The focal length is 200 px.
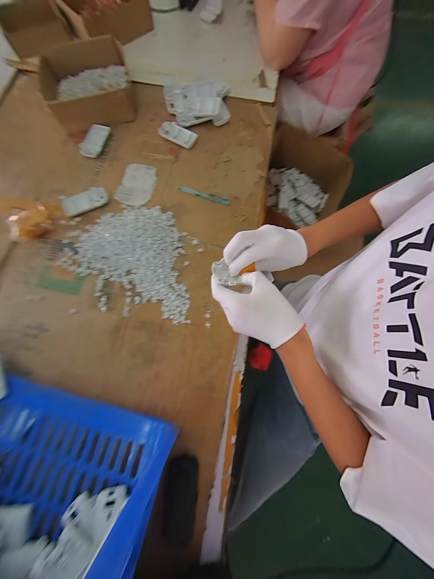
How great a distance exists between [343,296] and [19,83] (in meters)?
1.003

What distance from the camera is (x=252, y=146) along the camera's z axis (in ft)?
1.684

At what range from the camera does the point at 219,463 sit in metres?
0.355

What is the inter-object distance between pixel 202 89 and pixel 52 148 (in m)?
0.403

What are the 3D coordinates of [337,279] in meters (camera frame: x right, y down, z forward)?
(0.188, -0.016, 0.307)

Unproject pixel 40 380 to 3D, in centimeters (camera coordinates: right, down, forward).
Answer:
(-33.4, 17.2, 37.3)

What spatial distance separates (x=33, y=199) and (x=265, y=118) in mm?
614

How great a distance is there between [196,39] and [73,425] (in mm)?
1033

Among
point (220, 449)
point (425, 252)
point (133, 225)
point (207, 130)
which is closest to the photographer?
point (425, 252)

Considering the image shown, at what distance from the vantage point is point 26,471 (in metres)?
0.312

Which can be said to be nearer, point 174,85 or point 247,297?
point 247,297

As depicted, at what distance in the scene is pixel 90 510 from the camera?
29.9cm

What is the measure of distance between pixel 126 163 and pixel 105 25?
0.480 m

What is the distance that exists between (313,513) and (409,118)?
2.373 metres

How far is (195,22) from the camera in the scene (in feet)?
1.895

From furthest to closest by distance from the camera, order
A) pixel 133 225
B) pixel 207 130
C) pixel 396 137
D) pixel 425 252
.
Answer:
pixel 396 137
pixel 207 130
pixel 133 225
pixel 425 252

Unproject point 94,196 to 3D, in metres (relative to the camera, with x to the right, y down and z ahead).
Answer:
(-0.287, -0.217, 0.461)

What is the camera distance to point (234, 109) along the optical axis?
0.523 metres

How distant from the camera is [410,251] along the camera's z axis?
214mm

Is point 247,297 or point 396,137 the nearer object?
point 247,297

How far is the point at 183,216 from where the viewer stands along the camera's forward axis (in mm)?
457

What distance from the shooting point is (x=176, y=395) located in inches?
14.77

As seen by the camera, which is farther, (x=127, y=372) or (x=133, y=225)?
(x=133, y=225)
